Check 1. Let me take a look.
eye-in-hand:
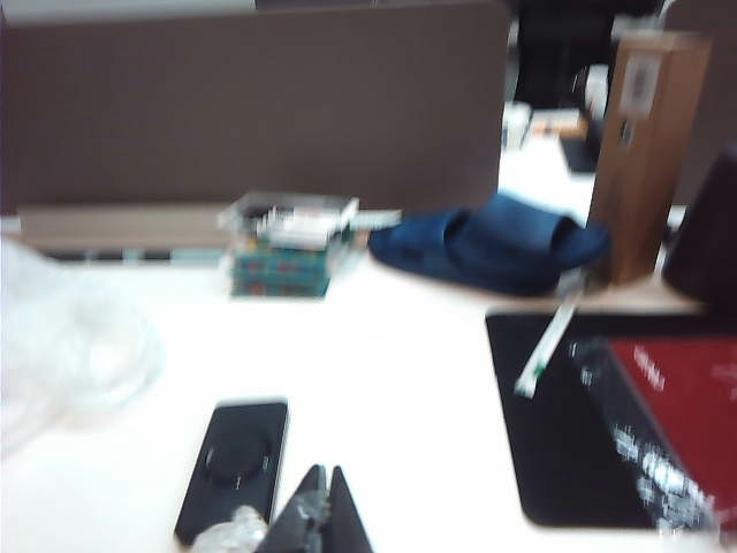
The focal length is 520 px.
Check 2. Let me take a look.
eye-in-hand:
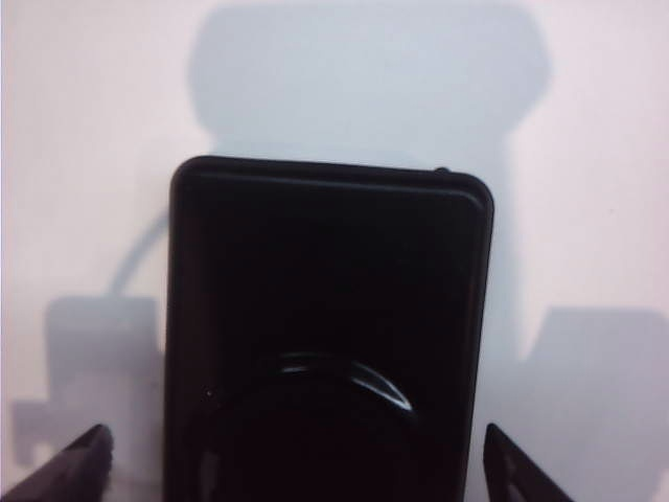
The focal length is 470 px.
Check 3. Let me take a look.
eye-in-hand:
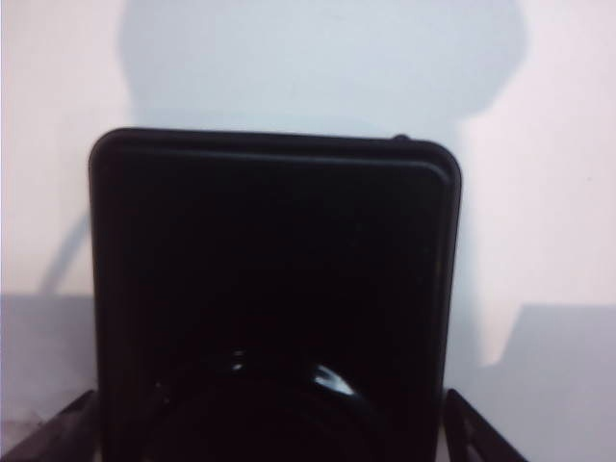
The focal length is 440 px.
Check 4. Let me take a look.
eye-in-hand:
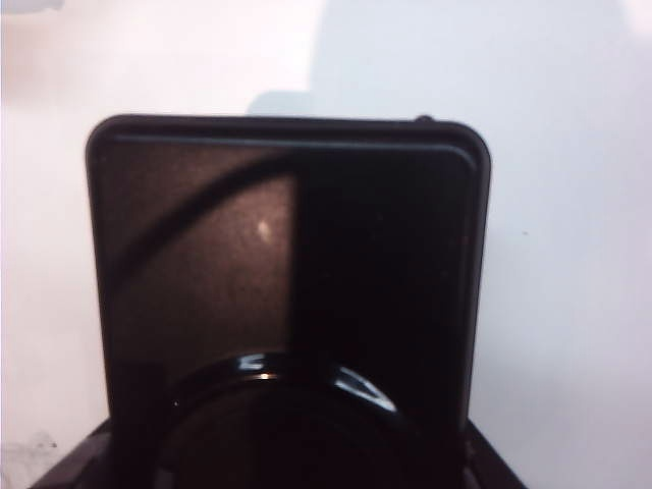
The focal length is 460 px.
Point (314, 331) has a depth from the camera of 83 mm.
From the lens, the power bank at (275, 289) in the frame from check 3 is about 81 mm away.
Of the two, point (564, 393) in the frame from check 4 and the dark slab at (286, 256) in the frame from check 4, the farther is point (564, 393) in the frame from check 4.
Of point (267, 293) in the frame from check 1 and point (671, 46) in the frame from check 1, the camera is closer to point (671, 46) in the frame from check 1.
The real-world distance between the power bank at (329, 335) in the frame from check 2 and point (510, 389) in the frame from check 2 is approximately 53 mm.
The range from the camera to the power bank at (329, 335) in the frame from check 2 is 100 mm.
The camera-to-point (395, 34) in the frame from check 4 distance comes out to 130 mm.
